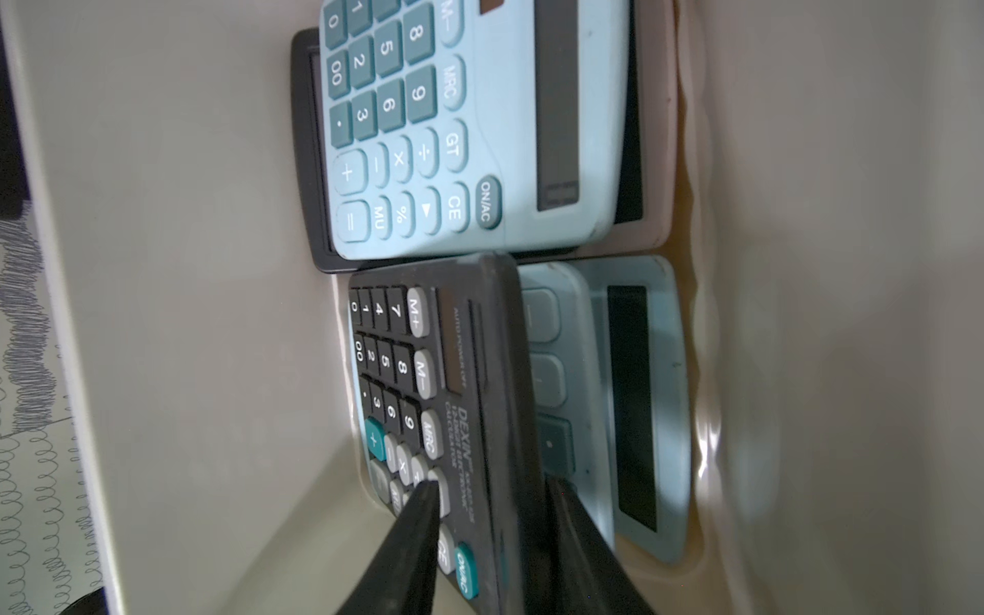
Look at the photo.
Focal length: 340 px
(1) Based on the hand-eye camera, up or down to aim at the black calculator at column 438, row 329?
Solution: up
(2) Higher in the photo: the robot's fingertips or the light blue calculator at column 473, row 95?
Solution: the light blue calculator at column 473, row 95
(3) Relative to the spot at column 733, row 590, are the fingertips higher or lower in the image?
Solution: higher
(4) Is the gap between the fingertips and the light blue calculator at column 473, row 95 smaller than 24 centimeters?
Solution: yes
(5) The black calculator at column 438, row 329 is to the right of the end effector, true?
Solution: no
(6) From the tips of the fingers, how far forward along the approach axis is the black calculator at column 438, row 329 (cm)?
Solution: 2.7 centimeters
